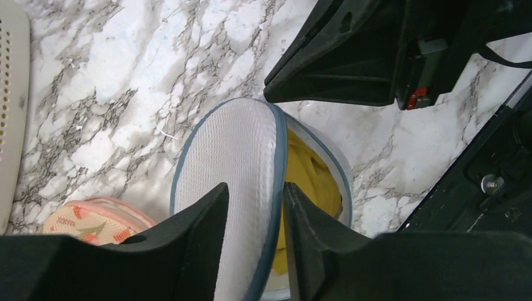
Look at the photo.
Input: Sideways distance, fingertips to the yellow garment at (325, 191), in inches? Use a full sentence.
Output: I need to move sideways to line up with the yellow garment at (325, 191), and the move is 1.9in right.
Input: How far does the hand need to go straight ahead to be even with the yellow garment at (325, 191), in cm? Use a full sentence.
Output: The approach-axis offset between the TCP and the yellow garment at (325, 191) is 2.4cm.
